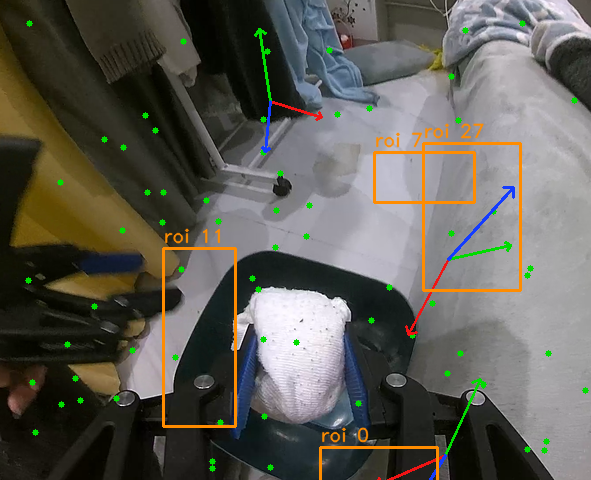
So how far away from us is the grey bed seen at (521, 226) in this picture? 13cm
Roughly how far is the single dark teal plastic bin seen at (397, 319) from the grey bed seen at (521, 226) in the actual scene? 17cm
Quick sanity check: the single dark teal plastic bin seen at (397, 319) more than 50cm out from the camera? no
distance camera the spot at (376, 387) 7cm
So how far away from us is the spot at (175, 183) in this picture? 64cm
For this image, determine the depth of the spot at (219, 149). 83cm
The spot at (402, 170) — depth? 70cm
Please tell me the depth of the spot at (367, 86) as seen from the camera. 98cm
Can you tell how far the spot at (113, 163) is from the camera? 46cm
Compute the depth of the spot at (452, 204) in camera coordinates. 27cm
